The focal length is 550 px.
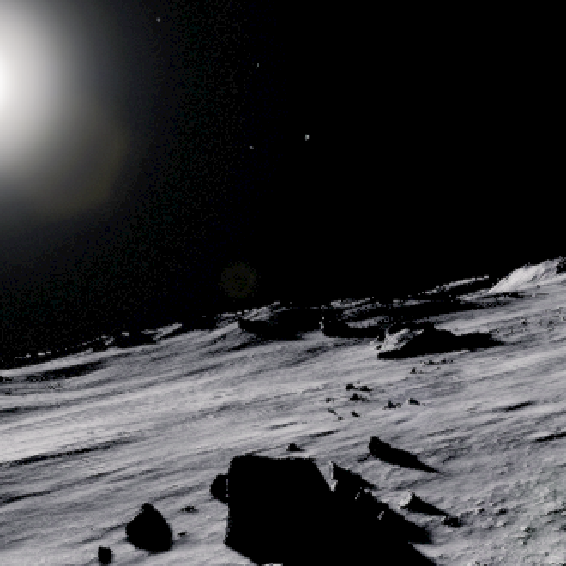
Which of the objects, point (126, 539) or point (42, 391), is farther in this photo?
point (42, 391)

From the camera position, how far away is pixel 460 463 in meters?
10.4

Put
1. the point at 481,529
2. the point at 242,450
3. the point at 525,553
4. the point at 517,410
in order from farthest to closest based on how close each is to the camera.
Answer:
the point at 242,450 → the point at 517,410 → the point at 481,529 → the point at 525,553

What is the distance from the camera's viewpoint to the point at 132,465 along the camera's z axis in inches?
658

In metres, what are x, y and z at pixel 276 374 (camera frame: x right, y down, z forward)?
(-0.40, 7.76, 43.90)

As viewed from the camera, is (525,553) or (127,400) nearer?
(525,553)

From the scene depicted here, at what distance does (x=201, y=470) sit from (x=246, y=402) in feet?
45.3

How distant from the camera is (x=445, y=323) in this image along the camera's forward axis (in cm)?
6500

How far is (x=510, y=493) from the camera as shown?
27.2 ft

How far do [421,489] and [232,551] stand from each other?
350 cm

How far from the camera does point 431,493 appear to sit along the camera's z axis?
9.04 m

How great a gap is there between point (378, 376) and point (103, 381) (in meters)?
54.0

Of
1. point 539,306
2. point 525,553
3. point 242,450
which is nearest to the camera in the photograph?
point 525,553

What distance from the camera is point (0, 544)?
427 inches

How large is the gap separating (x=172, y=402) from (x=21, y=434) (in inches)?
342

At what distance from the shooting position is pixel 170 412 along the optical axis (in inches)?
1160

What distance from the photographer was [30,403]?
58.2 metres

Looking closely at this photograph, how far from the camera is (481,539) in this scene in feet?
22.2

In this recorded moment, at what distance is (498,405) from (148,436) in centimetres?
1389

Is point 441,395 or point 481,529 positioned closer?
point 481,529

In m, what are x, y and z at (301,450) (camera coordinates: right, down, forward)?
(0.51, 4.60, 14.38)

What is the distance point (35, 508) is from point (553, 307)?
52786 millimetres

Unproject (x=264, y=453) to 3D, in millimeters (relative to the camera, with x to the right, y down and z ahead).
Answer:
(-475, 4825, 14815)
